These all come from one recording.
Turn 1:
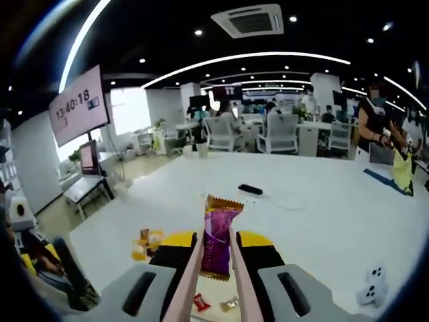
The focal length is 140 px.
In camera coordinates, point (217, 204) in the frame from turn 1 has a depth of 0.14 meters.
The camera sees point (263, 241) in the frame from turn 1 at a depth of 0.09 meters.
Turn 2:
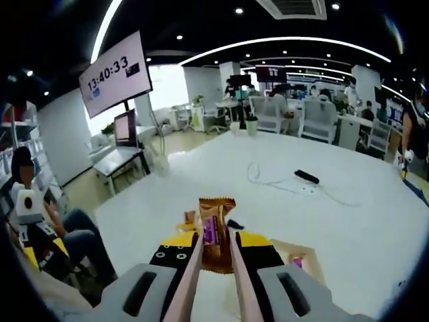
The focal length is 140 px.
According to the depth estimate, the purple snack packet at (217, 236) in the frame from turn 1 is 0.11 meters from the camera.
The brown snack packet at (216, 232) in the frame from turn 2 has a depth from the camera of 0.11 meters.
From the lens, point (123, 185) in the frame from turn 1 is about 0.63 meters away.
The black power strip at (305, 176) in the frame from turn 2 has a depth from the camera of 0.49 meters.
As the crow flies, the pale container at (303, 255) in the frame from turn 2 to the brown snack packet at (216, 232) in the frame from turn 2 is 0.28 meters.
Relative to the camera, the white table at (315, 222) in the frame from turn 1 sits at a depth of 0.38 meters.
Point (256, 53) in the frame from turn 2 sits 4.02 meters from the camera.
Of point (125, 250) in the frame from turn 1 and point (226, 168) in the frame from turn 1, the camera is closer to point (125, 250) in the frame from turn 1.
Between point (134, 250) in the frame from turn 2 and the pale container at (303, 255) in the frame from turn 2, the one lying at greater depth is point (134, 250) in the frame from turn 2.
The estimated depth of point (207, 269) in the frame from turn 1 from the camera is 0.10 meters.
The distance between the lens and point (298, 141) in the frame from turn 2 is 0.85 meters.
